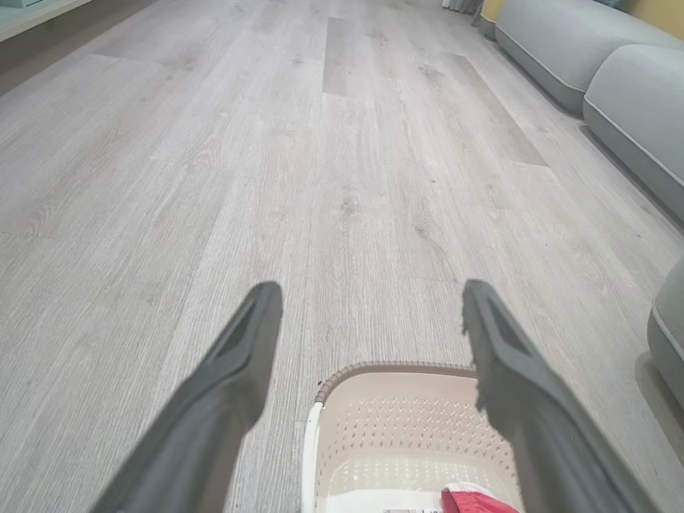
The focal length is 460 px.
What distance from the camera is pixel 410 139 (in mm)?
1404

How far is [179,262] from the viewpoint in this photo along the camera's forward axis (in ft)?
2.705

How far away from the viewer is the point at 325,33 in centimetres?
225.7

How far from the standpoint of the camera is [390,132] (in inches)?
55.68

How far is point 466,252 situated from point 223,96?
0.915 meters

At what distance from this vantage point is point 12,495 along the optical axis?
515 mm

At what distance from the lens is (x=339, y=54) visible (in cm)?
198.2

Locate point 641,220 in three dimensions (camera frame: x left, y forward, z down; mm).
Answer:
(-846, 1210, -102)

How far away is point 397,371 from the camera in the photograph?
518mm

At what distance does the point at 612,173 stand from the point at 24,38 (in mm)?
1998

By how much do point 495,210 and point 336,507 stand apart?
2.724 feet

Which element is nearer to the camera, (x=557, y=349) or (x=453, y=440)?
(x=453, y=440)

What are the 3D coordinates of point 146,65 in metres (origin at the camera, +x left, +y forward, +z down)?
(0.637, 1.508, -0.623)

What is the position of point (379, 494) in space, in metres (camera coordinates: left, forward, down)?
(-0.044, 0.547, 0.283)

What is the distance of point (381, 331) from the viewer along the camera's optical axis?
76.1cm

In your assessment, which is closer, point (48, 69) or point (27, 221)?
point (27, 221)

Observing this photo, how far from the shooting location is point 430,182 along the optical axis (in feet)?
3.915

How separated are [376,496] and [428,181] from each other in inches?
32.99

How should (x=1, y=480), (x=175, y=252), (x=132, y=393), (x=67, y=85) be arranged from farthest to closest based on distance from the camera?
(x=67, y=85) > (x=175, y=252) > (x=132, y=393) > (x=1, y=480)

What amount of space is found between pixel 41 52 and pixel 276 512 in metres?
1.587

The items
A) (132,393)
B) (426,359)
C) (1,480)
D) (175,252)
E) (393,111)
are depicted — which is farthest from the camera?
(393,111)

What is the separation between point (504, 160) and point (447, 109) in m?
0.395

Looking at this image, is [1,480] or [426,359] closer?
[1,480]
